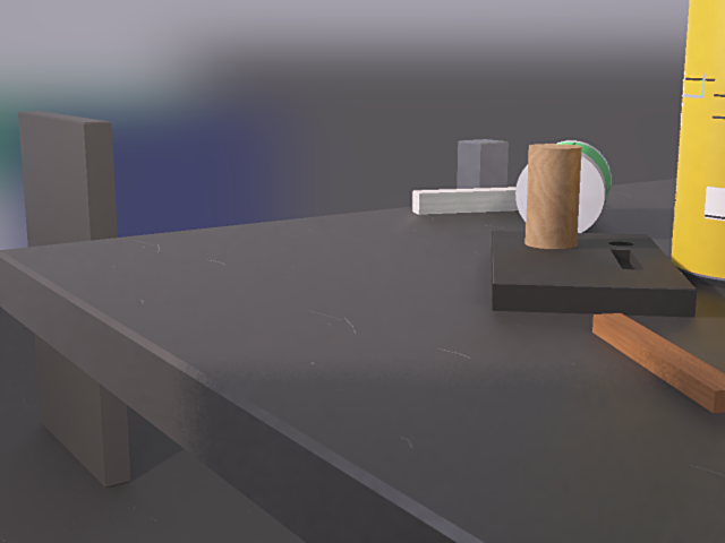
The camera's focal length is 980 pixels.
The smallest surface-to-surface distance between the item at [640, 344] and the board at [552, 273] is 2 cm.
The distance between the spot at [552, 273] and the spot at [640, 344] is 8 cm.
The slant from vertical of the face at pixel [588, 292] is 2 degrees.
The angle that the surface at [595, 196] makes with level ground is 90 degrees.
